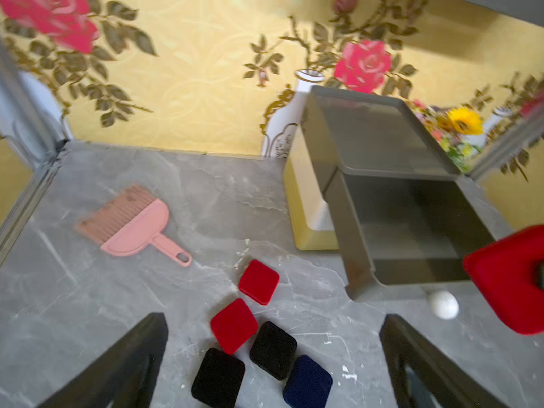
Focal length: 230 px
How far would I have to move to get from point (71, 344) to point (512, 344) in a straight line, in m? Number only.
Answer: 0.74
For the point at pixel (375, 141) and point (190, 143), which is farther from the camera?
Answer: point (190, 143)
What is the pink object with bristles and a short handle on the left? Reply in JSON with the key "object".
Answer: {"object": "brush"}
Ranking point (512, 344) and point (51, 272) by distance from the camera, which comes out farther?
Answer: point (512, 344)
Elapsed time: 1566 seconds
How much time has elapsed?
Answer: The elapsed time is 1566 seconds.
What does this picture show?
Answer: A grey marbled surface holds a pink brush, several small red, black and dark blue squares, a white ball and a grey container, with yellow floral wallpaper behind them.
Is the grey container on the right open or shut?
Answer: Open
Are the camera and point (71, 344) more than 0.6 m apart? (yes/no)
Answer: No
